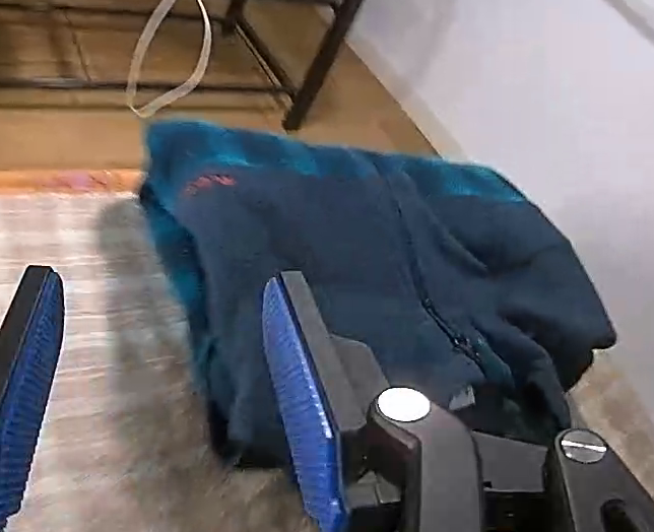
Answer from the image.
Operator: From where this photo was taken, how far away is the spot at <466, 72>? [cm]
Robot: 123.6 centimeters
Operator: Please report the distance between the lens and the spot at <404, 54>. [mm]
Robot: 1364 millimeters
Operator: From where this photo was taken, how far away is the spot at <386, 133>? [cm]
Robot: 128.2 centimeters
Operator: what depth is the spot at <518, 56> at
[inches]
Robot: 44.2 inches
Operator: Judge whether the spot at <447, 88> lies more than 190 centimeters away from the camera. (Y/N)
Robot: N
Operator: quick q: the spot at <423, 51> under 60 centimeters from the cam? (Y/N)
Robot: N
